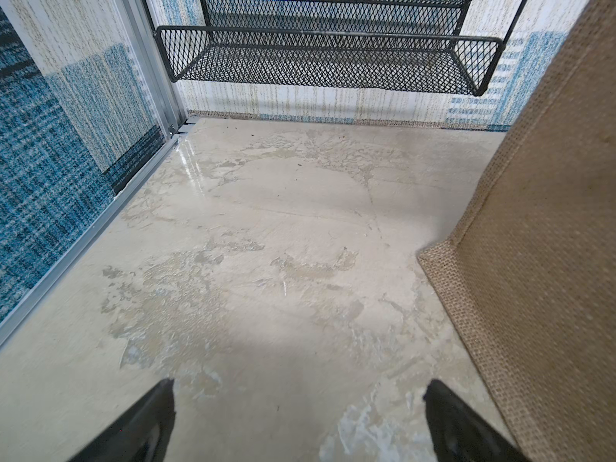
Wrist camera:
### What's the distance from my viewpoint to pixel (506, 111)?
13 inches

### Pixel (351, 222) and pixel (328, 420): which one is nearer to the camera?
Pixel (328, 420)

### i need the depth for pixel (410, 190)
10 inches

